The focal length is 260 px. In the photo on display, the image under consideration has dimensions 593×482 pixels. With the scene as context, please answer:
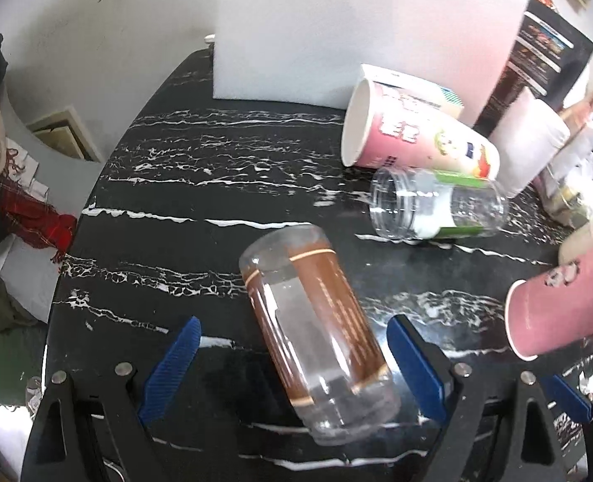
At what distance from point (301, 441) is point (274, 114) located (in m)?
0.325

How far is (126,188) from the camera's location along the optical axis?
22.1 cm

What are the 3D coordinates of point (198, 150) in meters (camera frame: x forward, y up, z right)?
(0.247, 0.096, -0.104)

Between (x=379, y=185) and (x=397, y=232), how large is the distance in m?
0.041

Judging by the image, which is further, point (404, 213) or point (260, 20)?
point (260, 20)

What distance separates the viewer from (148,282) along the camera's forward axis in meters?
0.181

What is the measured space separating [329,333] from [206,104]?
0.308 metres

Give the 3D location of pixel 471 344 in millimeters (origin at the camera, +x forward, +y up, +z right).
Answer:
(174, -90, 153)

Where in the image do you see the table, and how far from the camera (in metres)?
[224,174], 0.234 metres

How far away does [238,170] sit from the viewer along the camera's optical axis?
0.777ft

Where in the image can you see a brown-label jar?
(320, 333)

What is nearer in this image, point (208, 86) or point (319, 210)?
point (319, 210)

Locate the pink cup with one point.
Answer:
[567, 304]

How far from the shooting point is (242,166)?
240 millimetres

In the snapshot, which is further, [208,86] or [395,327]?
[208,86]

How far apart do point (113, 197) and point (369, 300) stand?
263 millimetres

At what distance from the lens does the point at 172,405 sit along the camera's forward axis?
0.141 metres

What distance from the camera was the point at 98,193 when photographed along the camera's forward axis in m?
0.217

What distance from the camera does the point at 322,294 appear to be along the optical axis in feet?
0.416

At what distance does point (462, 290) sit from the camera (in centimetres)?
19.7
